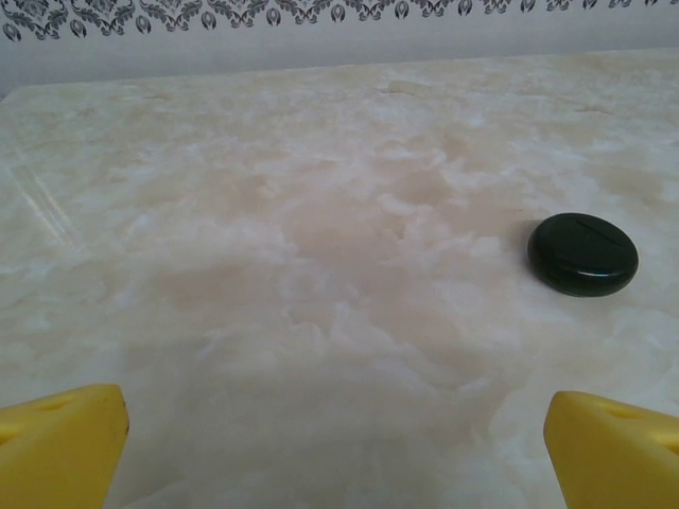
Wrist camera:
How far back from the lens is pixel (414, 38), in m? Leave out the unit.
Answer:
0.405
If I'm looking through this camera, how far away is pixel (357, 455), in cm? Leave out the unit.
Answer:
15.8
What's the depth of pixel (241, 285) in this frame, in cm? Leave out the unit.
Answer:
21.8
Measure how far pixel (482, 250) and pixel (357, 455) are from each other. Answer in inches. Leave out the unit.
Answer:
5.1
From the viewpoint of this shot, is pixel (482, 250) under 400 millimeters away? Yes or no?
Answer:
yes
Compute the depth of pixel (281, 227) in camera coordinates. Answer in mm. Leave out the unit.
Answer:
248
